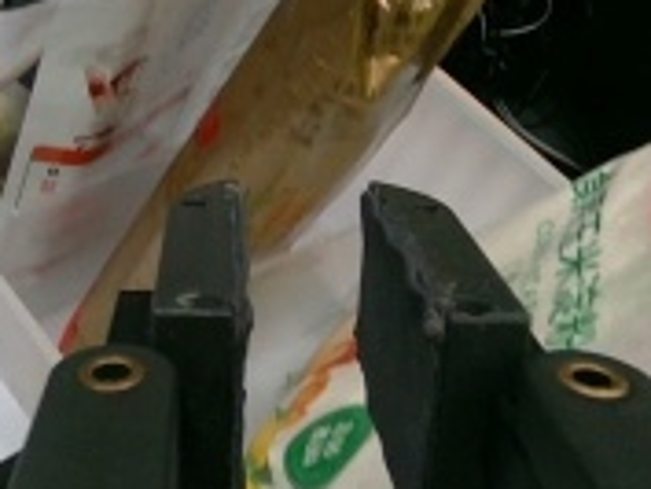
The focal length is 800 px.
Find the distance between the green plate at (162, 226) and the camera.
There isn't a green plate in this view.

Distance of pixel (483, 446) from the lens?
about 7.6 cm

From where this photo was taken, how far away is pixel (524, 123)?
about 185.2 cm

